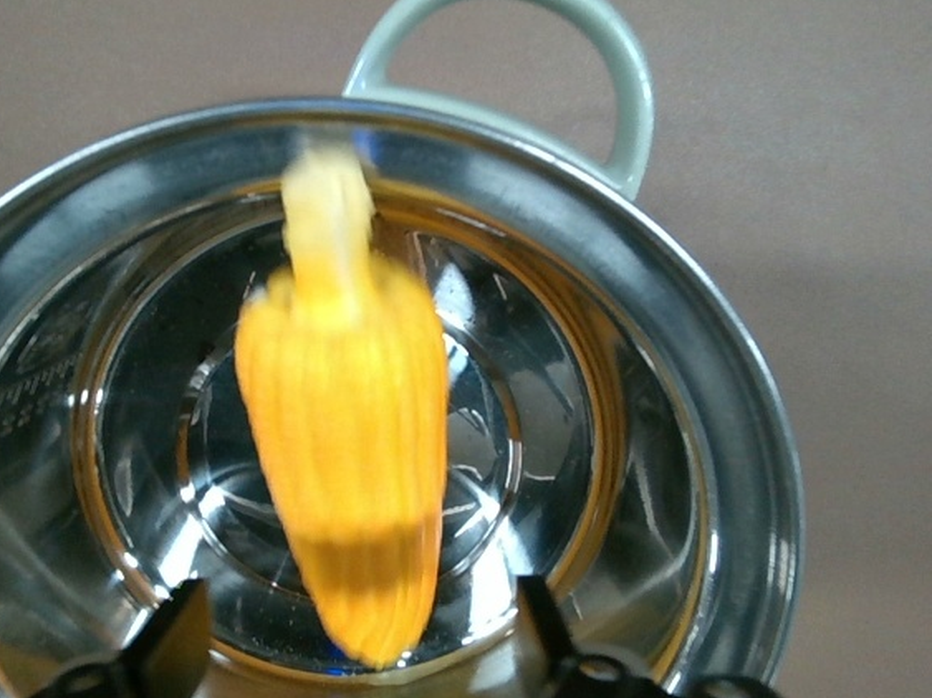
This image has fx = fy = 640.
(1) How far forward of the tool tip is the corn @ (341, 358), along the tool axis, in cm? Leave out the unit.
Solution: 0.7
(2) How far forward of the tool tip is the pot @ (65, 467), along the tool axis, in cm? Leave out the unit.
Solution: 5.8
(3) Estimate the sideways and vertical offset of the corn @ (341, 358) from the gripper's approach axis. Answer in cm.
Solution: left by 0.5; up by 6.0
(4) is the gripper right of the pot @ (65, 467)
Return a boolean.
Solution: True
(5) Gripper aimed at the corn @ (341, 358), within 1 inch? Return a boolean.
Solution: False
